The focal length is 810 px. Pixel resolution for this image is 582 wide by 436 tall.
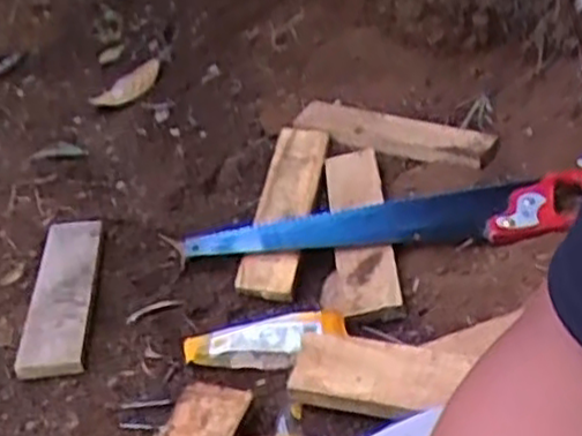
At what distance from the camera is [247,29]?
1.18m

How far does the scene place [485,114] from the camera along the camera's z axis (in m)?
0.97

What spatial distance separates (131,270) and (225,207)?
154mm

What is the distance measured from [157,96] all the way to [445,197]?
1.628ft

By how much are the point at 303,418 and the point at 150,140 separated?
0.55m

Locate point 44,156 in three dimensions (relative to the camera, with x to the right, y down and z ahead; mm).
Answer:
(-355, -89, 1158)

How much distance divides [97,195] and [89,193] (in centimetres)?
1.1

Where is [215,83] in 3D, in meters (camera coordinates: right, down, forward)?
(-0.107, -0.191, 1.144)

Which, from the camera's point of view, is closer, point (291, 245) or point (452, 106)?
point (291, 245)

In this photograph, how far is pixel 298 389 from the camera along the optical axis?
2.330 feet

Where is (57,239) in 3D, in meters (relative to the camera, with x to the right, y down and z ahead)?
(-0.271, 0.025, 0.931)

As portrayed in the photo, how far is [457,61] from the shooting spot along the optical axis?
1029 mm

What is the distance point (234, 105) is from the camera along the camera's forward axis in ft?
3.62

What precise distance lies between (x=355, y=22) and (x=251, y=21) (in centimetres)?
16.3

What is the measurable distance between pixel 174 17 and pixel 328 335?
0.67 m

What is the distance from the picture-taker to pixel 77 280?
34.67 inches

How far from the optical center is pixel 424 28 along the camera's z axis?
105.2cm

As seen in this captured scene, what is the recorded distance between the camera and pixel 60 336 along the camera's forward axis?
0.80 metres

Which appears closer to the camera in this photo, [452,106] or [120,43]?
[452,106]

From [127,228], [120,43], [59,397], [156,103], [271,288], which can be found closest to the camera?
[59,397]

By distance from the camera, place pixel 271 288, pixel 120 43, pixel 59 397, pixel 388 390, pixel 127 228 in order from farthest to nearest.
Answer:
pixel 120 43
pixel 127 228
pixel 271 288
pixel 59 397
pixel 388 390

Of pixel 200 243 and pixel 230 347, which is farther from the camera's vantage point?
pixel 200 243

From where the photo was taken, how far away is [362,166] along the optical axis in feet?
3.04
